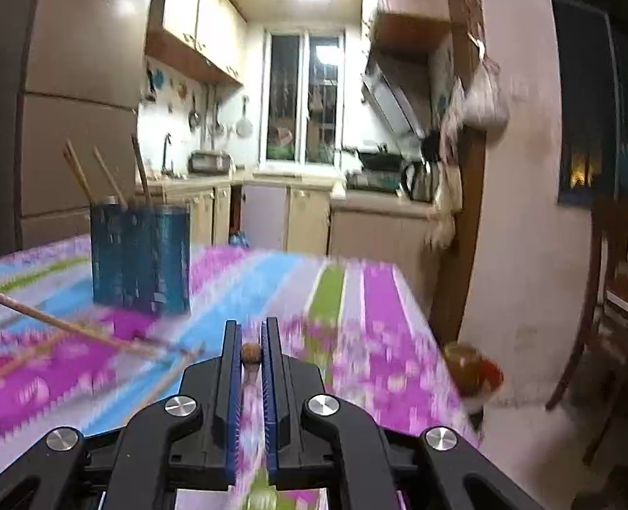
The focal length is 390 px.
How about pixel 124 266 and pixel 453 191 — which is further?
pixel 453 191

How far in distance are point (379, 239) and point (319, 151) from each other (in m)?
2.139

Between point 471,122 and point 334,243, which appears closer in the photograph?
point 471,122

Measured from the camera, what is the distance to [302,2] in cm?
277.0

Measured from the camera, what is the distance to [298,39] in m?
3.339

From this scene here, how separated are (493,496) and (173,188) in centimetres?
197.2

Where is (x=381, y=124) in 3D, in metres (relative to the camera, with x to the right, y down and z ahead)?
(0.637, -1.158, 3.311)

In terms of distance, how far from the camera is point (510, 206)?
1341mm

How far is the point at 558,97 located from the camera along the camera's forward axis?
1.236 metres

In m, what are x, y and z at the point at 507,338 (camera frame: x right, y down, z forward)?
(0.825, 0.356, 1.457)

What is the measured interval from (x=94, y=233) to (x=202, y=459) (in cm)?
47.1

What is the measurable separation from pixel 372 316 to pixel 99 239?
0.383 metres

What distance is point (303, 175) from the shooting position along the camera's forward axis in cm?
350.8

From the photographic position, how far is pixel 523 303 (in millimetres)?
1419

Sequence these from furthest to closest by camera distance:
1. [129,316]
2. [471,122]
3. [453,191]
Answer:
[453,191], [471,122], [129,316]

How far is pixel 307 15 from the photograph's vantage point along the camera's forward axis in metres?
3.085

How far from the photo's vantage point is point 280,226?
10.432ft
